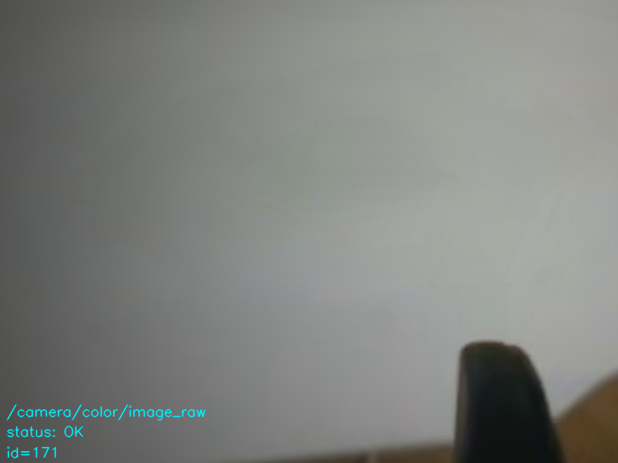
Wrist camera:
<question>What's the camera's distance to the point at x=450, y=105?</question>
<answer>Approximately 48.0 centimeters.</answer>
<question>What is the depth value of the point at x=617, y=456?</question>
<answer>Approximately 123.5 centimeters.</answer>
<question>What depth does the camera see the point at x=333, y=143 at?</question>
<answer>Approximately 47.6 centimeters.</answer>
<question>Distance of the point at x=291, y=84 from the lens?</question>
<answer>Approximately 48.5 centimeters.</answer>
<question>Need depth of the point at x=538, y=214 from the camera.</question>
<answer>Approximately 46.3 centimeters.</answer>
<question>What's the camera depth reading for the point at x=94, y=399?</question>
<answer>Approximately 44.4 centimeters.</answer>
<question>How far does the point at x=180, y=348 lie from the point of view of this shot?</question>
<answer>Approximately 45.0 centimeters.</answer>
